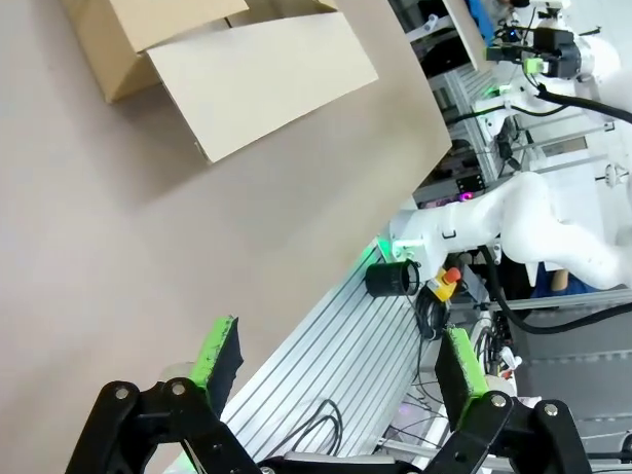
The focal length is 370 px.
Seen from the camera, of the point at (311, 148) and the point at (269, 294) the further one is the point at (311, 148).
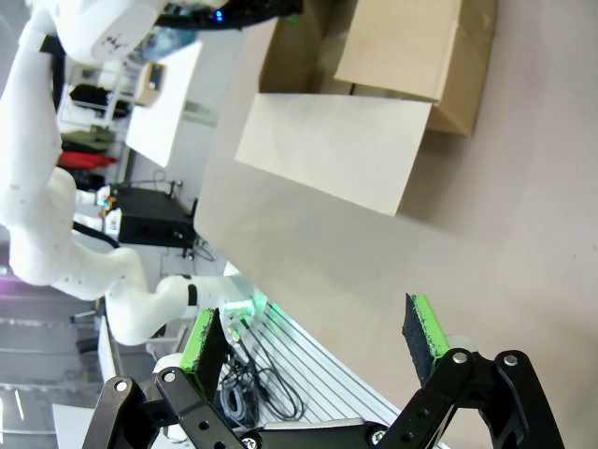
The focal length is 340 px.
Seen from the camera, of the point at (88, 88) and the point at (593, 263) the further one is the point at (88, 88).
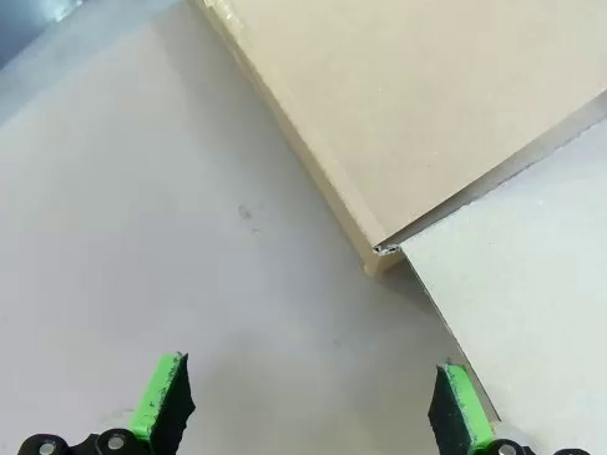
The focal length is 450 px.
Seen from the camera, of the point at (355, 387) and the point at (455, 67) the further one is the point at (355, 387).
